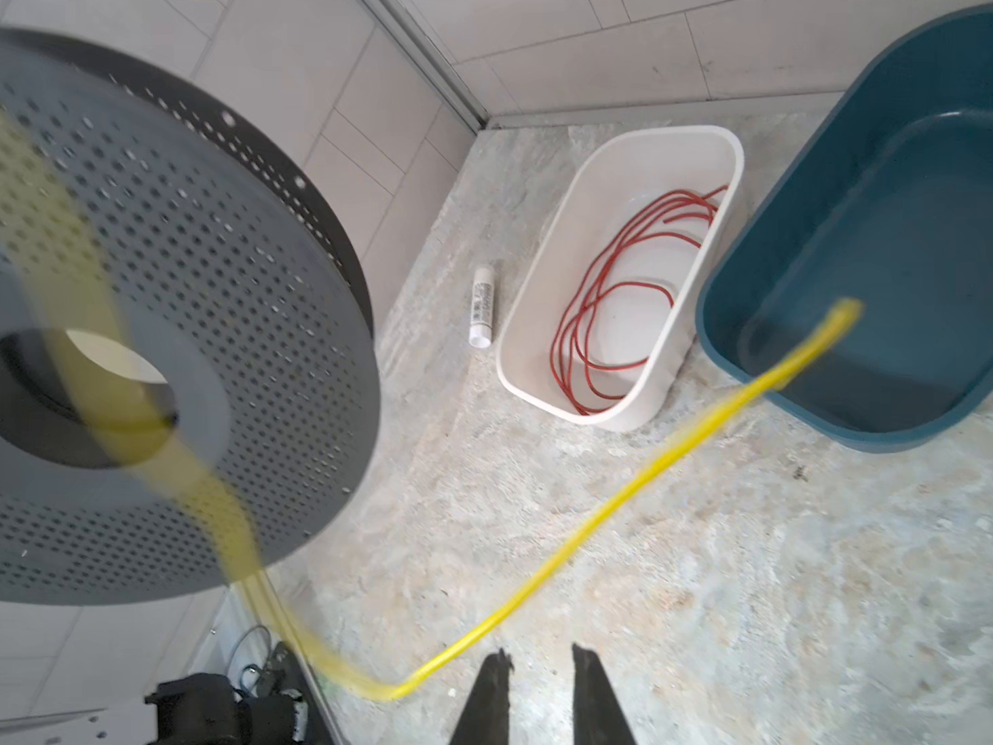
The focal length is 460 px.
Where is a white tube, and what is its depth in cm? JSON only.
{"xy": [484, 306], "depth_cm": 53.4}
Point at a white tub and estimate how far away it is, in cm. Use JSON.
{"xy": [624, 413], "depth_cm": 34.4}
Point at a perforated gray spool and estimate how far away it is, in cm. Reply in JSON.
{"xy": [251, 374], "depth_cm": 17.1}
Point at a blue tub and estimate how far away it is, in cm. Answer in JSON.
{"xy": [823, 191], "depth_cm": 32.9}
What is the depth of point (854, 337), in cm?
31.3
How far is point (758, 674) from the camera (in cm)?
29.2
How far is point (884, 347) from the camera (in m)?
0.301
